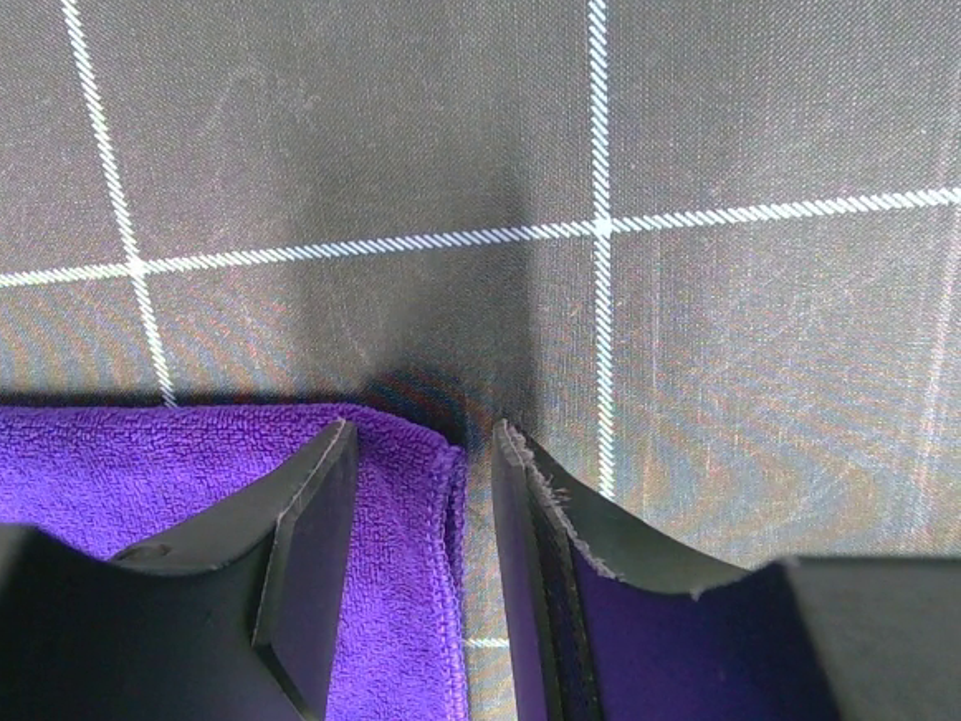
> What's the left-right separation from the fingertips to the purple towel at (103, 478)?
Close to 8.1 centimeters left.
